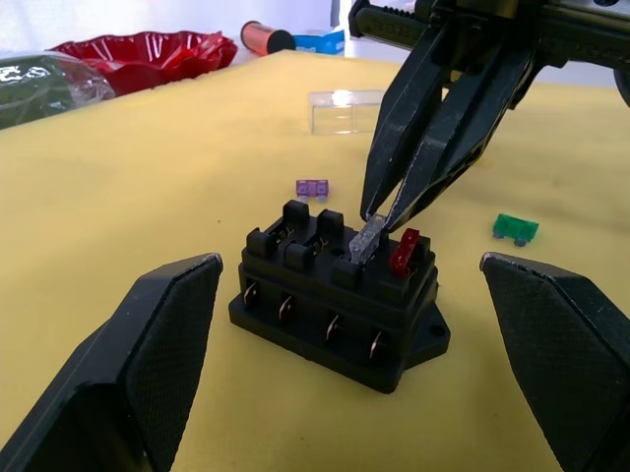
Kindly provide the distance between the green fuse at (516,229) and the purple fuse at (314,188). [centimeters] Digits only.

10.8

Give me the range from the camera to the black fuse box at (335,306). [centimeters] Digits only.

12.5

distance from camera to the red fuse at (402,252)? [centimeters] Digits only.

12.1

